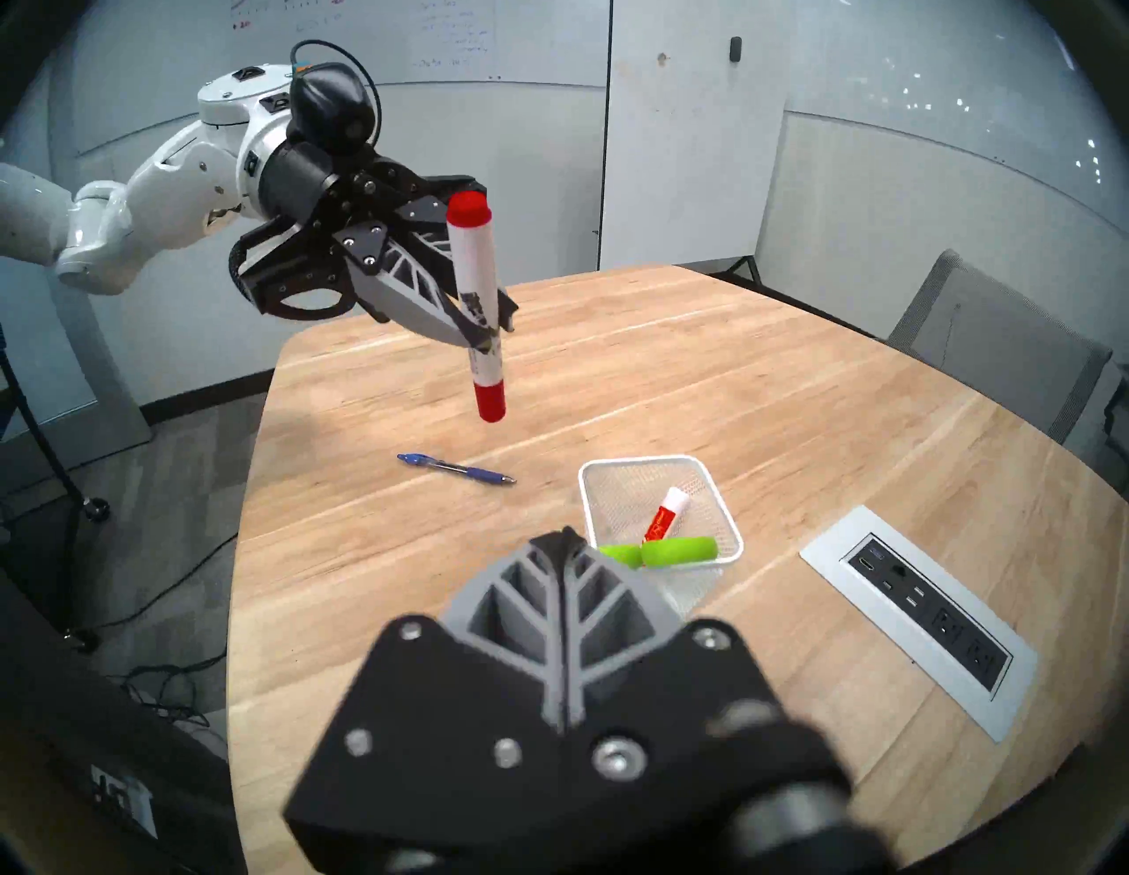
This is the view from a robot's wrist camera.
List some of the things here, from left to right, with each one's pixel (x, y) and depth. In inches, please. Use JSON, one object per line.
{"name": "white mesh basket", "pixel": [621, 497], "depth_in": 13.5}
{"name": "green marker", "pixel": [666, 552], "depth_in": 7.0}
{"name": "red glue stick", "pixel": [675, 500], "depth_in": 12.8}
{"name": "whiteboard", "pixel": [697, 95], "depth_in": 73.4}

